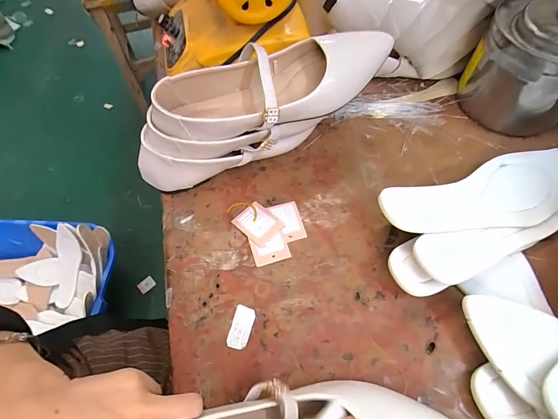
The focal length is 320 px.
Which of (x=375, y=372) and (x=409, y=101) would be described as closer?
(x=375, y=372)

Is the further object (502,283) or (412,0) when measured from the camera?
(412,0)

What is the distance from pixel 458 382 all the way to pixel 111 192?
168.5 centimetres

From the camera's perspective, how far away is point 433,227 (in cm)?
32.7

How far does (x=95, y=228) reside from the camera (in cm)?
92.4

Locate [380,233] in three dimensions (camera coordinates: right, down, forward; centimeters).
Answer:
(11.4, 2.7, 36.4)

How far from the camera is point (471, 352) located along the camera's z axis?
0.988 feet

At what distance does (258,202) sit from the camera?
15.28 inches

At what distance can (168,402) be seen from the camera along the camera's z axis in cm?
22.7

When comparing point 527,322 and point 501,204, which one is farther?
point 501,204

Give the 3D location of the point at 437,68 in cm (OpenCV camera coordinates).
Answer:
(20.6, -18.4, 42.3)

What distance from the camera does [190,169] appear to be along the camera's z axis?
0.356 metres

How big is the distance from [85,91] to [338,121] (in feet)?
5.281

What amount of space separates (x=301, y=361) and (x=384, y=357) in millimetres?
76

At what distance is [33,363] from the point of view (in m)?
0.219

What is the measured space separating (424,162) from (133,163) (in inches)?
58.80

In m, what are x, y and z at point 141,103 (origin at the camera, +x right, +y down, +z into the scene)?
(-0.555, -0.429, 1.312)

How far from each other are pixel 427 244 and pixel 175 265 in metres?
0.262

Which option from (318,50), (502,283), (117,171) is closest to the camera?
(502,283)

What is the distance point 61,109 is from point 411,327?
6.150 feet

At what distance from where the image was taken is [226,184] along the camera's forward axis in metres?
0.401

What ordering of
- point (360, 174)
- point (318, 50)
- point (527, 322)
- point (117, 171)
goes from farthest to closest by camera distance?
point (117, 171)
point (360, 174)
point (318, 50)
point (527, 322)

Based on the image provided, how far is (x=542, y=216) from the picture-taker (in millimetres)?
345
